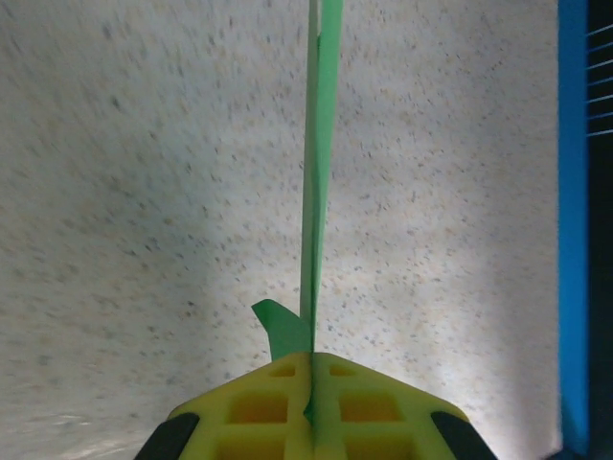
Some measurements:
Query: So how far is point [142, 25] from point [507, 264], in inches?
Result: 12.7 inches
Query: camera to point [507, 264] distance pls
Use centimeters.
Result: 32.9 centimeters
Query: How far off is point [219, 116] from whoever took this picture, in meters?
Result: 0.194 meters
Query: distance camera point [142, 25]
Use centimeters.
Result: 17.4 centimeters
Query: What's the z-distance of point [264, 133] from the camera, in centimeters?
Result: 20.7 centimeters
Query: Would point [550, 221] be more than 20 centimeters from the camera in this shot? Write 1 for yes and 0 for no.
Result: 1
